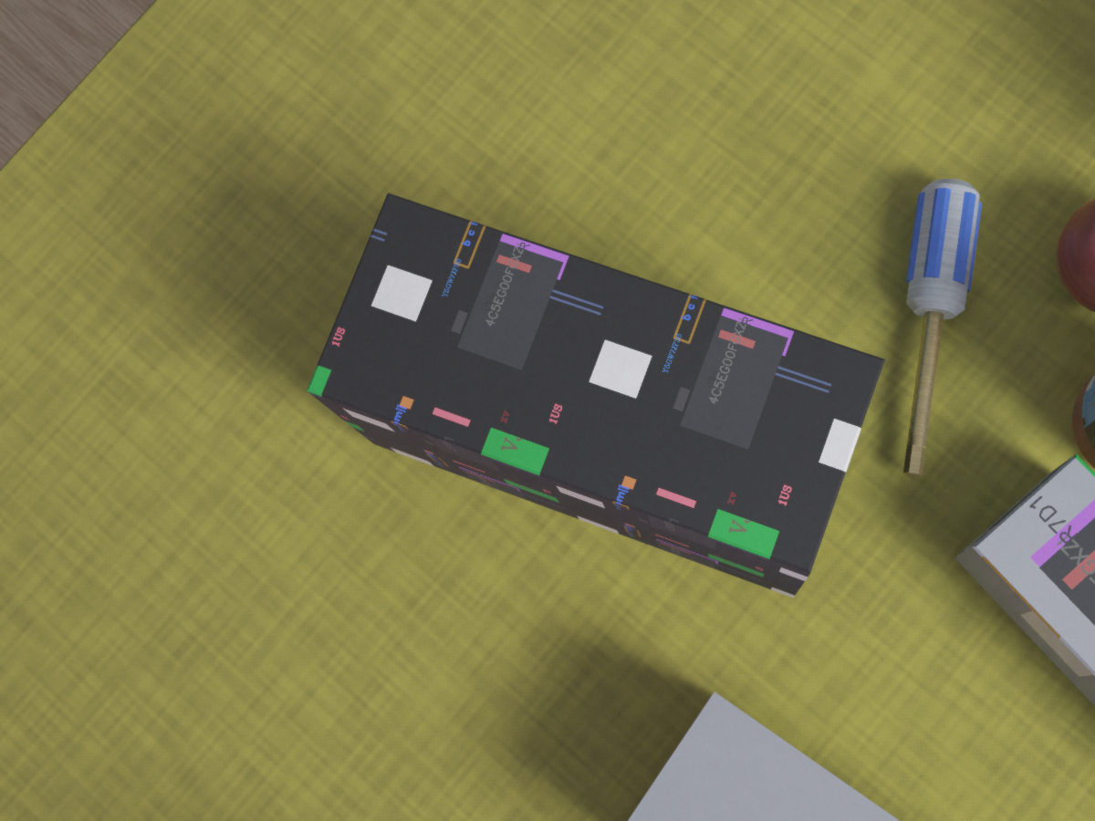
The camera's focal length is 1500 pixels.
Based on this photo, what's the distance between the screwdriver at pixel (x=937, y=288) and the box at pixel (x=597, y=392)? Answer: 143 mm
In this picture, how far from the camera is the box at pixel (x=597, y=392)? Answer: 445 mm
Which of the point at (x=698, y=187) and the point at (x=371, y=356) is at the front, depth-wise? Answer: the point at (x=371, y=356)
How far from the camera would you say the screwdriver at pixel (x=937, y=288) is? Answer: 515 mm
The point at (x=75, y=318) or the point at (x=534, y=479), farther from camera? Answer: the point at (x=75, y=318)
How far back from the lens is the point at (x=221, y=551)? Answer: 546 mm
